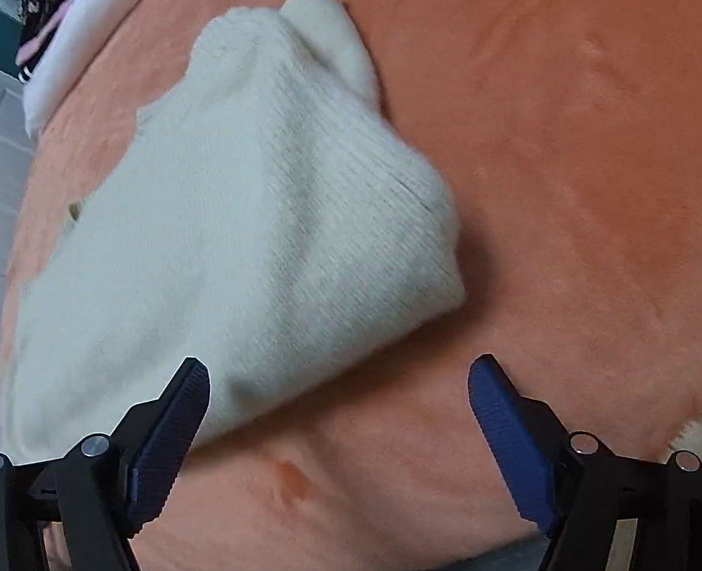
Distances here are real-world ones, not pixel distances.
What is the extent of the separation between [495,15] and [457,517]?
0.20m

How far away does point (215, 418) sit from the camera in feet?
0.43

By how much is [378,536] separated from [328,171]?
12.2cm

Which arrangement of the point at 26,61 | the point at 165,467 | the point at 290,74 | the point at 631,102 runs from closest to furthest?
the point at 165,467 → the point at 631,102 → the point at 290,74 → the point at 26,61

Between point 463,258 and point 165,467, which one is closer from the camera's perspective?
point 165,467

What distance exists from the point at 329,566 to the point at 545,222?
142 mm

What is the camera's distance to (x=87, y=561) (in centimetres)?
3.9

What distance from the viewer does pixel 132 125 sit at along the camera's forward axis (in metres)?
0.35

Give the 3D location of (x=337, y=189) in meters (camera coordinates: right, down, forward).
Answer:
(-0.004, -0.028, 0.115)

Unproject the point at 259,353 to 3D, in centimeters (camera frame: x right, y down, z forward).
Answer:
(-2.7, 2.1, 11.8)

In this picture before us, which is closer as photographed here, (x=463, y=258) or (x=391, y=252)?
(x=391, y=252)

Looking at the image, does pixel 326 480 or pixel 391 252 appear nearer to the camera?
pixel 391 252

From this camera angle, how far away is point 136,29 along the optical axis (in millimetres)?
534

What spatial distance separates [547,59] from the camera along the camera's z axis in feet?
0.40

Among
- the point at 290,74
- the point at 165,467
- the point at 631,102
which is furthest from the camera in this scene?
the point at 290,74

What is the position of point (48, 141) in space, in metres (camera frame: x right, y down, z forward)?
(-0.741, -0.342, 0.724)

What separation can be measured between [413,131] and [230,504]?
178 millimetres

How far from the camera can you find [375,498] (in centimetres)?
12.2

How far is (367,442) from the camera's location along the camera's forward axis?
0.13 metres

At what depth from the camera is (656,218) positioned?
0.09m

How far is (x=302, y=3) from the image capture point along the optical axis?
0.605ft

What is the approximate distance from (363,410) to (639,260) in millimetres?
101

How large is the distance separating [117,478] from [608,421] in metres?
0.12
